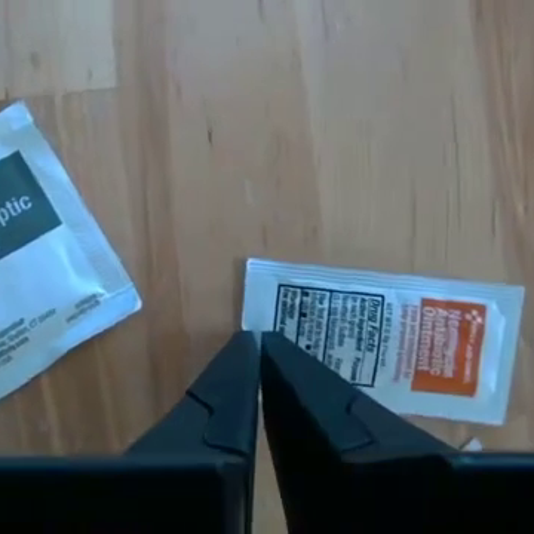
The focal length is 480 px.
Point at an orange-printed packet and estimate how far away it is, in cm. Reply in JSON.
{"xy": [404, 340], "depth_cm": 11.4}
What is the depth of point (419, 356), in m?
0.115
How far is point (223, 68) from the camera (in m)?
0.110
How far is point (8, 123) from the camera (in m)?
0.105
